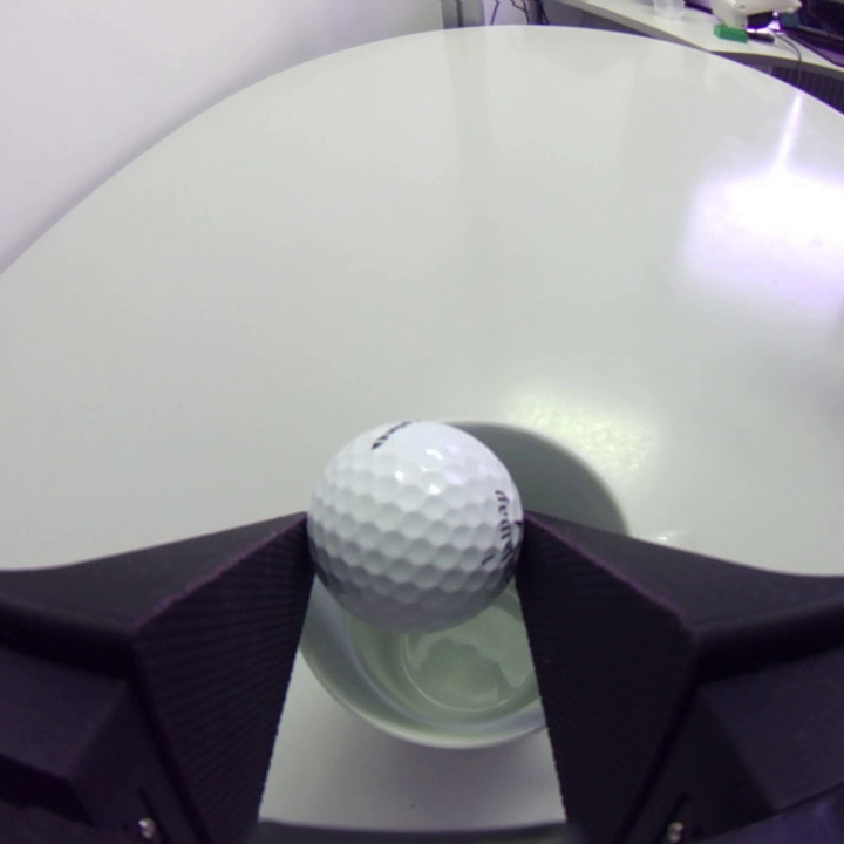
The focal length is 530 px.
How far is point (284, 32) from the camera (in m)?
0.71
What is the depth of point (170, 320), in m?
0.34
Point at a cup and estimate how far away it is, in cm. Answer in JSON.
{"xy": [441, 687], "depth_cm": 17.6}
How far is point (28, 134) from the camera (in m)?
0.43
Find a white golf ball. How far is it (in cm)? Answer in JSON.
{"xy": [415, 505], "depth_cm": 11.4}
